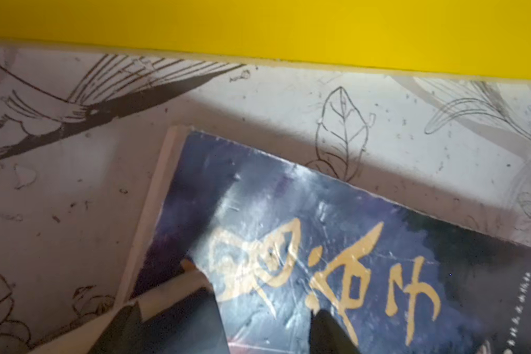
Q1. is the dark book seen at (432,291) left of the jaws
Reply YES or NO.
A1. NO

Q2. Distance the end effector must still advance to draw level with the dark book seen at (432,291)?
A2. 0.047 meters

